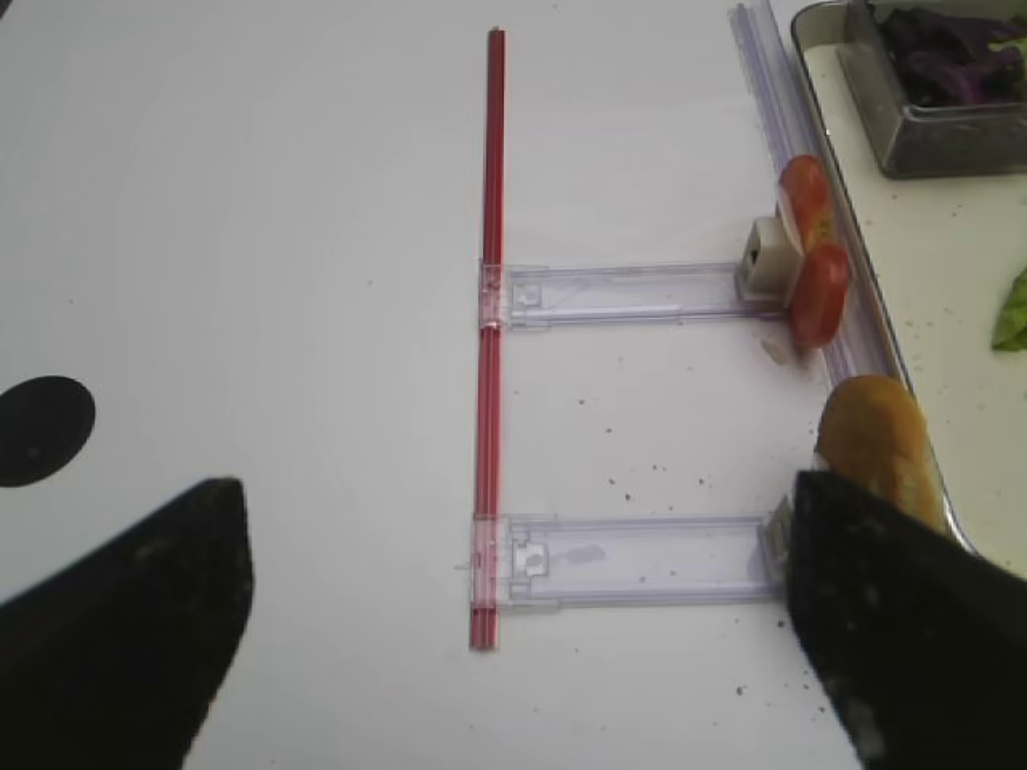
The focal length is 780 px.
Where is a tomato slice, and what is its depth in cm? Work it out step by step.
Position in the image: (819, 297)
Opposite edges: (807, 347), (830, 243)
Size in the image = √((830 - 807)² + (347 - 243)²) = 107 px
Physical size ≈ 4.7 cm
Distance from the camera = focal length × physical size / size in the image = 780 × 4.7 / 107 = 34.3 cm
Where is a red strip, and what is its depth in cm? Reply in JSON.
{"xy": [487, 493], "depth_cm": 35.0}
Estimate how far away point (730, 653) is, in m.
0.308
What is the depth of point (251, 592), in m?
0.124
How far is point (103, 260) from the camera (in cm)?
44.0
